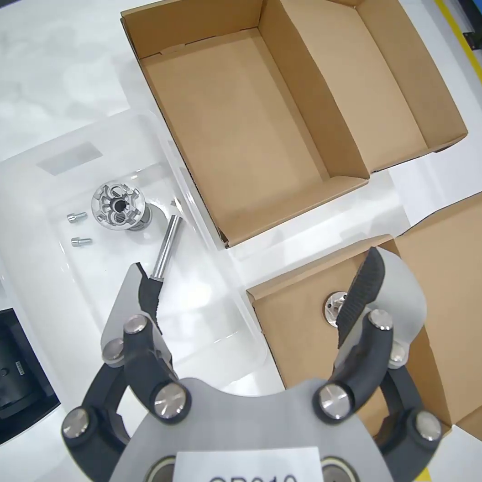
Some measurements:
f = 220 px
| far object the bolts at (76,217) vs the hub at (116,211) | The bolts |
